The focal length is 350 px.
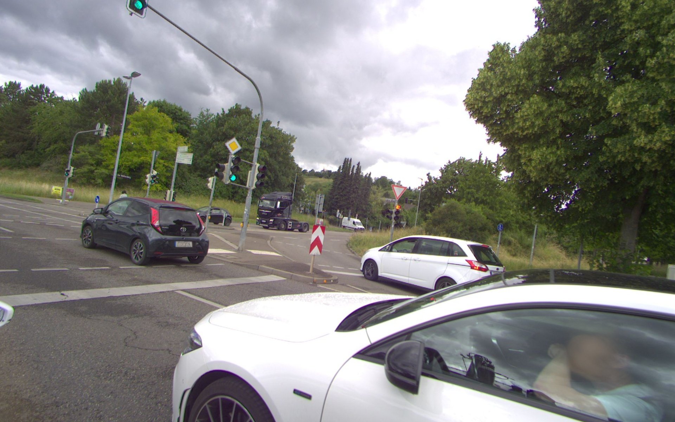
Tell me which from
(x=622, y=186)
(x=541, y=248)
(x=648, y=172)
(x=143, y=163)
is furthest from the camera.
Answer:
(x=143, y=163)

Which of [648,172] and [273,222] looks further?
[273,222]

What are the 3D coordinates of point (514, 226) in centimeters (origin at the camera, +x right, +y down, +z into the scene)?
(1610, 50, 3183)

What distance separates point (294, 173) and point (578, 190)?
64.3 meters

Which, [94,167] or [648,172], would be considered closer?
[648,172]

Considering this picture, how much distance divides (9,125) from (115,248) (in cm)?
7116

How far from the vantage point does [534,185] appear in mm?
11659

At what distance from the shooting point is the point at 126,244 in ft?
25.5

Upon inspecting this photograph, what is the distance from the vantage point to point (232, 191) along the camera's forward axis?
55.5m

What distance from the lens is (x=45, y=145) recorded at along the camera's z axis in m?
54.1

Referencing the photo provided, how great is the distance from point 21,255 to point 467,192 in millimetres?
32523

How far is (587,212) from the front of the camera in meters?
12.2

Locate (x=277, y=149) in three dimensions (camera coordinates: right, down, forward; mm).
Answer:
(-10737, -11912, 60210)

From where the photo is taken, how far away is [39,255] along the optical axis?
7.15m

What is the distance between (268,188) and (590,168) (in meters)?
55.7

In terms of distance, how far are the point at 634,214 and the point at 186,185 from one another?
51.8 m

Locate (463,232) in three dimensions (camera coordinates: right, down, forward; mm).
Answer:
(9270, 846, 25775)

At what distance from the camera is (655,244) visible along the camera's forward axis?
1138cm

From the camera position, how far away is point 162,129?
161ft

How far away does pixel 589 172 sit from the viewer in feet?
31.5

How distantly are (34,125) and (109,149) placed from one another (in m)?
21.2

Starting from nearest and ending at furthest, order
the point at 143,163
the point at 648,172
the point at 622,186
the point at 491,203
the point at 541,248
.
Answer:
the point at 648,172 < the point at 622,186 < the point at 541,248 < the point at 491,203 < the point at 143,163

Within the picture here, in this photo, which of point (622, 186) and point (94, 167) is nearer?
point (622, 186)
